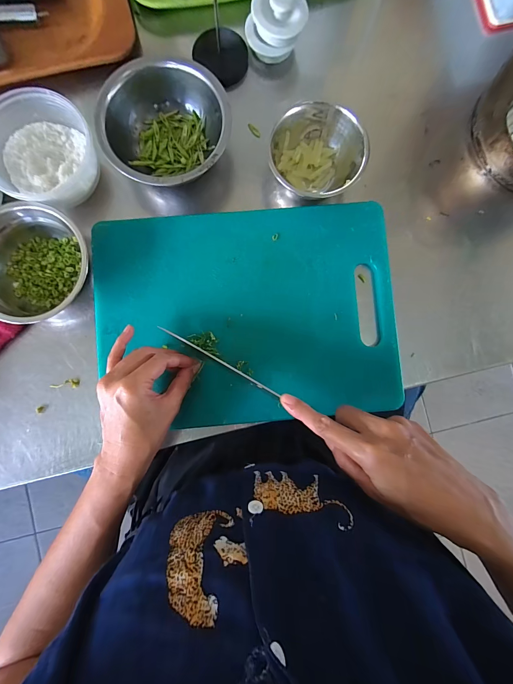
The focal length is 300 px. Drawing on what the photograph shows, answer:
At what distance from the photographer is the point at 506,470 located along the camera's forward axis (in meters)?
1.294

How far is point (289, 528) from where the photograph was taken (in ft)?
0.703

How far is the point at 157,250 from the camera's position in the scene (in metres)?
0.351

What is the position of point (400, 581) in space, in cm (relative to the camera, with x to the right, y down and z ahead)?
(9.3, 15.6, 19.3)

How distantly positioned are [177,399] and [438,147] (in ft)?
1.706

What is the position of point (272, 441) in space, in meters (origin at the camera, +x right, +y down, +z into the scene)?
(0.020, 0.125, 0.375)

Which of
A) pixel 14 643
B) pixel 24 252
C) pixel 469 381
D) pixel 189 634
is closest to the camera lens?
pixel 189 634

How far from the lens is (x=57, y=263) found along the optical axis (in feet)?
1.133

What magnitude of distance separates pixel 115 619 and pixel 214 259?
1.047 ft

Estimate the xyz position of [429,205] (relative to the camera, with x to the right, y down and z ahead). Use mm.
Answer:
(269, -212, 462)

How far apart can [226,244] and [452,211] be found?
338 millimetres

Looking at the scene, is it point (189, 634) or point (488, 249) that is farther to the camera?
point (488, 249)

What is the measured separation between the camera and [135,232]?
0.353m

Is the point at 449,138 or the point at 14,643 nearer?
the point at 14,643

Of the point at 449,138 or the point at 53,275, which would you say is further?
the point at 449,138

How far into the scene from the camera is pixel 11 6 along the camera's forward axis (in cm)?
34.6

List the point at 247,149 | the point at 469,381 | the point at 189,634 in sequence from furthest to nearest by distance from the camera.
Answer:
the point at 469,381 > the point at 247,149 > the point at 189,634

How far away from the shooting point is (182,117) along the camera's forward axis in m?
0.363

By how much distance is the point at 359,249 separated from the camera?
0.352 m

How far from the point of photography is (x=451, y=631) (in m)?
0.170

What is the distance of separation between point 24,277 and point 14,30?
0.984 feet

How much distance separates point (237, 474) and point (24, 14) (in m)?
0.572

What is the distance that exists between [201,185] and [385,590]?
442 millimetres
